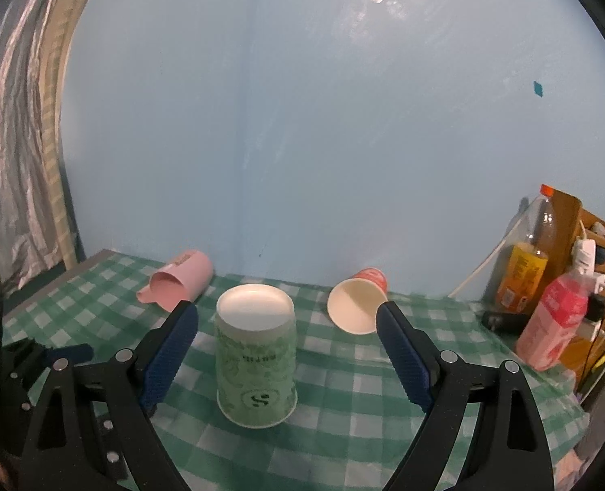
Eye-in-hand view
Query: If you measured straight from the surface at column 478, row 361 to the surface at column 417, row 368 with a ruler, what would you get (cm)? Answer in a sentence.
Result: Going straight from the surface at column 478, row 361 to the surface at column 417, row 368 covers 32.9 cm.
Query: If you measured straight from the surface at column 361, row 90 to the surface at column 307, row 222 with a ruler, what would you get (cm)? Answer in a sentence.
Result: Going straight from the surface at column 361, row 90 to the surface at column 307, row 222 covers 23.1 cm.
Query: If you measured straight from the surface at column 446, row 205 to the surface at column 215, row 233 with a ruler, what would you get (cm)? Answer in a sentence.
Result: Going straight from the surface at column 446, row 205 to the surface at column 215, row 233 covers 41.1 cm.
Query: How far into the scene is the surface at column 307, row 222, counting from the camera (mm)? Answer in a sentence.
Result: The surface at column 307, row 222 sits 410 mm from the camera.
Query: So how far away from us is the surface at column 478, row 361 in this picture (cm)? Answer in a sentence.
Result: From where the picture was taken, the surface at column 478, row 361 is about 27.2 cm away.
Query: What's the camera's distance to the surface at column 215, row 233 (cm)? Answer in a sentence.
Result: Measured from the camera, the surface at column 215, row 233 is 43.6 cm away.
